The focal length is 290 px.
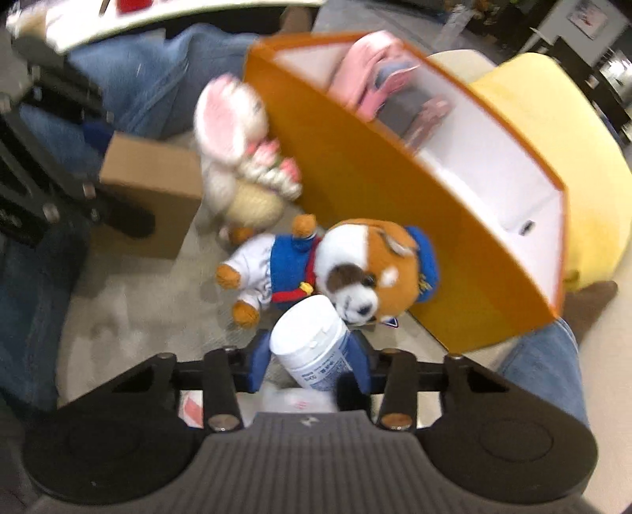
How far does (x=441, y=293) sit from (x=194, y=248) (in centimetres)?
19.9

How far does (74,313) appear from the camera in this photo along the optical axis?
0.598 feet

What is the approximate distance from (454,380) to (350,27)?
2110 millimetres

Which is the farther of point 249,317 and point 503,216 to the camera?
point 503,216

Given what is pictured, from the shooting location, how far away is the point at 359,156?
177 millimetres

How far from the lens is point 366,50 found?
0.783 ft

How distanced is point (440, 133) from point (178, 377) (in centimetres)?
36.7

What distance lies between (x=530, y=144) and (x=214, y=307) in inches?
14.39

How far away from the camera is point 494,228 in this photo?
12.93 inches

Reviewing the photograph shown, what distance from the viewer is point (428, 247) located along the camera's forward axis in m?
0.169

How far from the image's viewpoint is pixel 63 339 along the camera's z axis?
0.170 meters

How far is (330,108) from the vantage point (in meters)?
0.167

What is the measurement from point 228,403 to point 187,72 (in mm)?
287

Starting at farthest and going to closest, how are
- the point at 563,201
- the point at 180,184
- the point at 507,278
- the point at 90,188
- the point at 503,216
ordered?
the point at 503,216
the point at 563,201
the point at 507,278
the point at 180,184
the point at 90,188

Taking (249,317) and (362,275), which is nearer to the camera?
(362,275)

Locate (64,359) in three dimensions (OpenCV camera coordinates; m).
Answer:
(-0.196, 0.074, 0.165)

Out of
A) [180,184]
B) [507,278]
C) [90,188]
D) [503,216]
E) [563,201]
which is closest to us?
[90,188]

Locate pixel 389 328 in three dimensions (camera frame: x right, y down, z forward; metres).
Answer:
(0.066, 0.053, 0.246)

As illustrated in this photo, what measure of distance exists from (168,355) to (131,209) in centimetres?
7.6

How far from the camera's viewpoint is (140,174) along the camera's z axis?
0.120 meters

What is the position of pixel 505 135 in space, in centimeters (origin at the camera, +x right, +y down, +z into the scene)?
(22.1, -15.1, 26.2)

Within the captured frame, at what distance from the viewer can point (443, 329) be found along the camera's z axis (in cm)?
23.3
